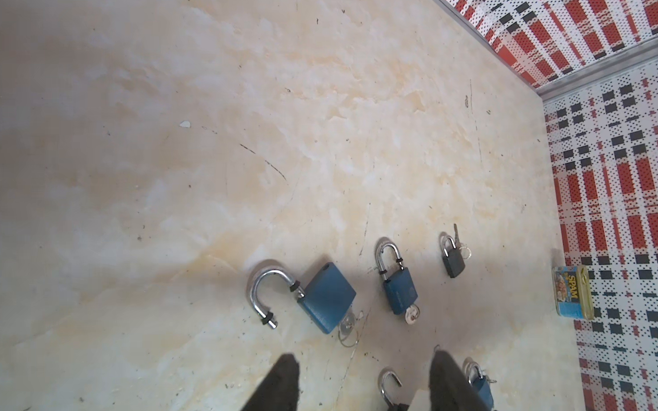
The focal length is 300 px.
The depth of the blue padlock at pixel [327, 297] is 0.267 m.
Measured from the camera, the spot at pixel [631, 378] sits behind the spot at pixel [303, 100] by 0.267 m.
Looking through the camera, the small black padlock at pixel [452, 261] is about 0.383 m away.
